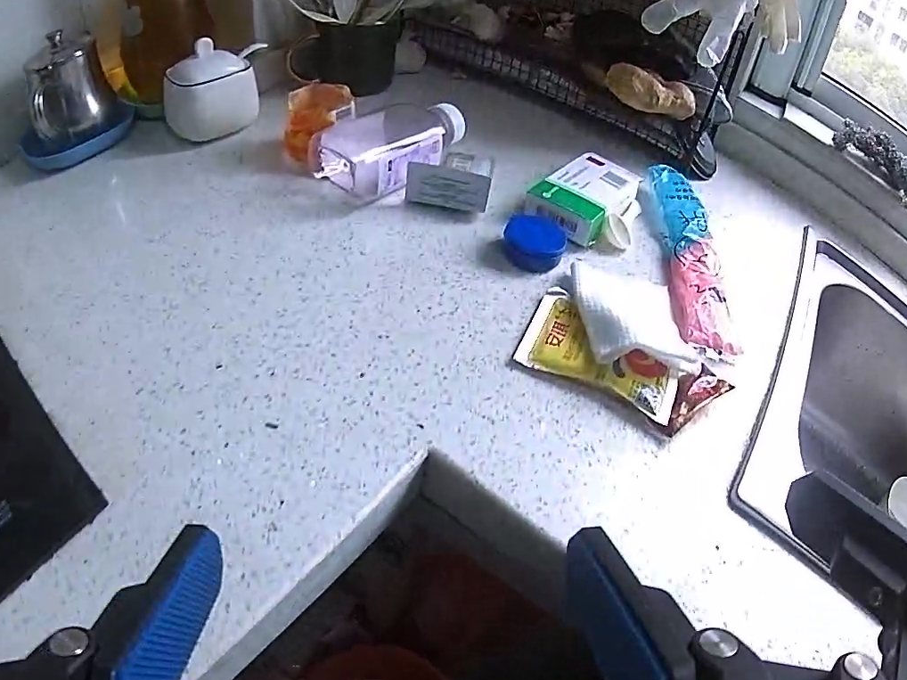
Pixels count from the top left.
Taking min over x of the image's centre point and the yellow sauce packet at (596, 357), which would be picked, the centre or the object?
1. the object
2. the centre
2.
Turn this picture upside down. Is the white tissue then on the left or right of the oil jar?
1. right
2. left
2.
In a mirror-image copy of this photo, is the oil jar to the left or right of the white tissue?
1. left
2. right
2.
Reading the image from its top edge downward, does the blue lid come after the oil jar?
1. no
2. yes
2.
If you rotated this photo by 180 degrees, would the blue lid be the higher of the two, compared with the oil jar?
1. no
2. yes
2.
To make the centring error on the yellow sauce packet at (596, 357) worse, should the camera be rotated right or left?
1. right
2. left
2.
